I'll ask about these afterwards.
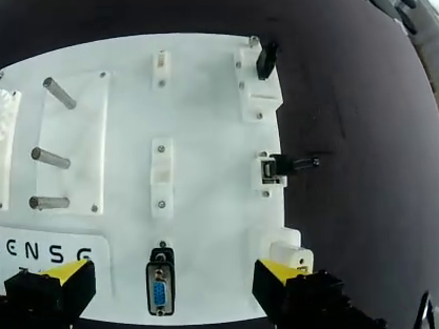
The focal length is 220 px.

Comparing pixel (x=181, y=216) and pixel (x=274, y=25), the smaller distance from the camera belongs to pixel (x=181, y=216).
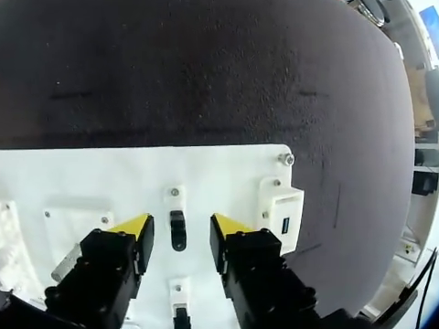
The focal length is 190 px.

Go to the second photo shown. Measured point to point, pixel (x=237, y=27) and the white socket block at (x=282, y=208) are 14.8 cm apart.
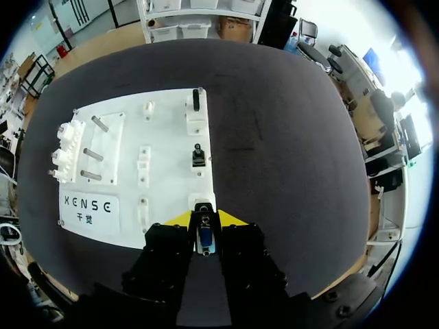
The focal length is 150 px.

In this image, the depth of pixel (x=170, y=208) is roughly 17.8 cm.
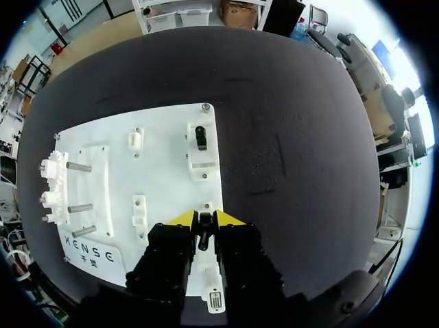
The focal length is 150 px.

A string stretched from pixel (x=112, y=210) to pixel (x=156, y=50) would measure 27.0 cm.
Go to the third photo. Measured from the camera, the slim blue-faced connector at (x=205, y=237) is 9.4 cm away.
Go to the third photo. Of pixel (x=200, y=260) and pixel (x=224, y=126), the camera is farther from pixel (x=224, y=126).
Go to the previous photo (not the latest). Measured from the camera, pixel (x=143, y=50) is 27.0 cm away.
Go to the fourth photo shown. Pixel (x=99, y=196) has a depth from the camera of 13.8 cm.
